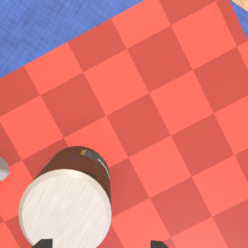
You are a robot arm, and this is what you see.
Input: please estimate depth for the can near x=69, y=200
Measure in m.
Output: 0.217 m
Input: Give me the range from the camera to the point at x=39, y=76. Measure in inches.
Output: 12.3 in
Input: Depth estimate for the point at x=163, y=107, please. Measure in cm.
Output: 32.6 cm
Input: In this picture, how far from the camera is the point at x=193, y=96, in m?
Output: 0.327 m
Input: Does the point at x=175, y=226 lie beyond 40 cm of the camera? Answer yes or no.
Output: no
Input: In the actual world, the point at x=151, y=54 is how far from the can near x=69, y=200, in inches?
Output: 7.3 in
